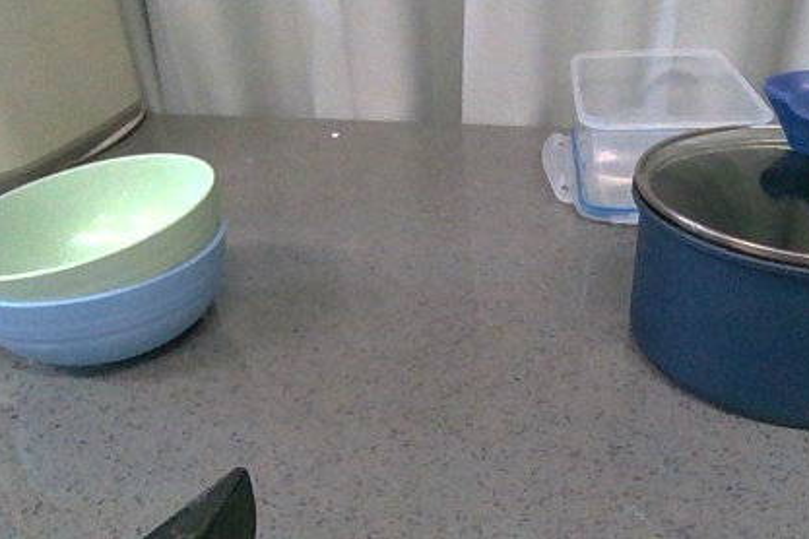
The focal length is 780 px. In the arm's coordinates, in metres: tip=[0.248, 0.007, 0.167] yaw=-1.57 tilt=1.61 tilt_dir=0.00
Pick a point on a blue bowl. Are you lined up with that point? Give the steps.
Blue bowl: pixel (111, 326)
Where the gripper would land if it went straight down: below the image
Offset right in the image ≈ -0.185 m
Offset up in the image ≈ 0.230 m
Image right, in the arm's axes = (cos(yaw), sin(yaw)) = (cos(-1.57), sin(-1.57)) = (0.001, -1.000)
Image up, in the arm's axes = (-sin(yaw), cos(yaw)) = (1.000, 0.001)
Move = offset right * image right + offset up * image up = -0.185 * (0.001, -1.000) + 0.230 * (1.000, 0.001) = (0.230, 0.185) m
New position = tip + move = (0.248, 0.007) + (0.230, 0.185) = (0.478, 0.192) m
Length of the move = sqrt(0.230^2 + 0.185^2) = 0.295 m
Lined up (within 0.02 m)? 0.295 >= 0.02, so no
